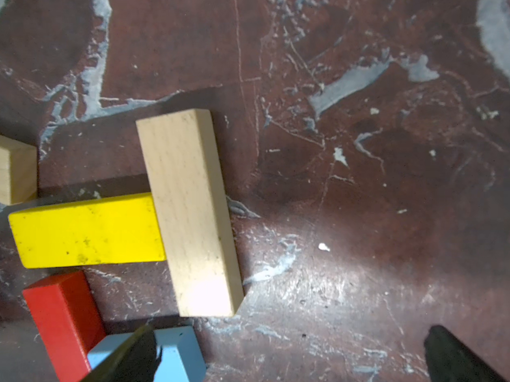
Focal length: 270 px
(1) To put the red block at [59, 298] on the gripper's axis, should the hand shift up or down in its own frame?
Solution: down
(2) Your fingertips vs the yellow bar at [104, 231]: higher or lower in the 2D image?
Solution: lower
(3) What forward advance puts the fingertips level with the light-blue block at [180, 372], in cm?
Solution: 2.3 cm
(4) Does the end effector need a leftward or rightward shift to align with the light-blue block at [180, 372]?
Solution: left
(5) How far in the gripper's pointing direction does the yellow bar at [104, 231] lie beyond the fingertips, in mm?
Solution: 47 mm
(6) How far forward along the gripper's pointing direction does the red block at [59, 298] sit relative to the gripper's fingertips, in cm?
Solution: 4.4 cm
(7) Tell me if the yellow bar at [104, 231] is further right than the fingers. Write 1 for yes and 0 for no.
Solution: 0
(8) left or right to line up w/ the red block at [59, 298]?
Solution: left
